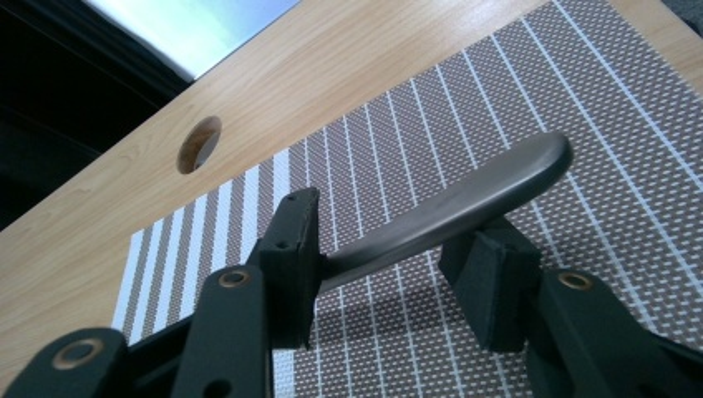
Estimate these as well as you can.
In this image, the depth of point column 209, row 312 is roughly 6.0cm.
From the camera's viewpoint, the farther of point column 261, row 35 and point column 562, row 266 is point column 261, row 35.
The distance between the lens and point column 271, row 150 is 21.2cm.
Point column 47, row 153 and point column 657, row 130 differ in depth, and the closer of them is point column 657, row 130.
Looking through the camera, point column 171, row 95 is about 182.9cm away.
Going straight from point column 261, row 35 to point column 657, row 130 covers 26.5cm.
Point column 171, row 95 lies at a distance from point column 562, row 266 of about 205.4cm.
